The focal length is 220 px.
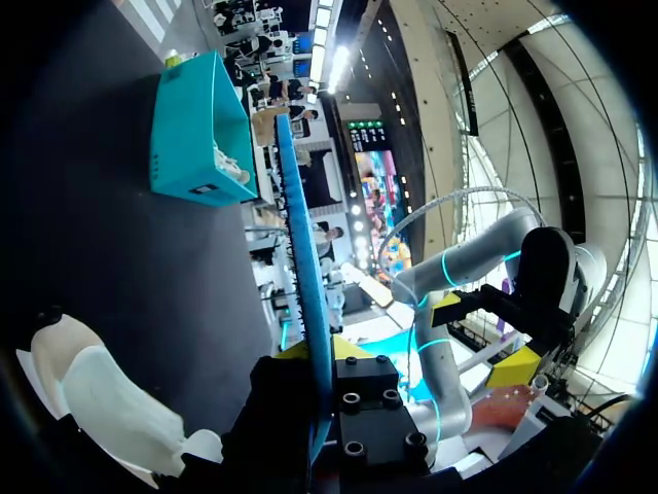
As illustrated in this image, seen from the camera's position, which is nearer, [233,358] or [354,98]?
[233,358]

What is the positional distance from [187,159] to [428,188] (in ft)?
20.755

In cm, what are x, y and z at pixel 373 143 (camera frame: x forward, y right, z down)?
(641.2, 154.2, -357.4)

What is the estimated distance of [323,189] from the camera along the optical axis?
665.9 centimetres

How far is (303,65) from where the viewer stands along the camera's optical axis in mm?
4637

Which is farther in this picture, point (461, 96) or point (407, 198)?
point (407, 198)

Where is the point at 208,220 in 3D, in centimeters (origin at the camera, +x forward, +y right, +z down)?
(54.3, -33.3, -8.9)

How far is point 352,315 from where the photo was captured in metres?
5.638

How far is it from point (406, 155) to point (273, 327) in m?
6.051

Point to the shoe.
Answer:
(103, 408)

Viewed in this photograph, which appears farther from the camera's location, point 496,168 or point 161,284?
point 496,168

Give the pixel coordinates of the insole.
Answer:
(302,256)

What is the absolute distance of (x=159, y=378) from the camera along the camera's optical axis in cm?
21.0

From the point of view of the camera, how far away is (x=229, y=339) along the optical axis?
0.524m

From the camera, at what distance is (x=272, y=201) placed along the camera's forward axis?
2.503 metres

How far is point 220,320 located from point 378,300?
5463 mm

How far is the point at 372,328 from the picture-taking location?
15.530ft

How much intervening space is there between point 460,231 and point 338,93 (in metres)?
5.945

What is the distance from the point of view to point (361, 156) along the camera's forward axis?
646.5 centimetres
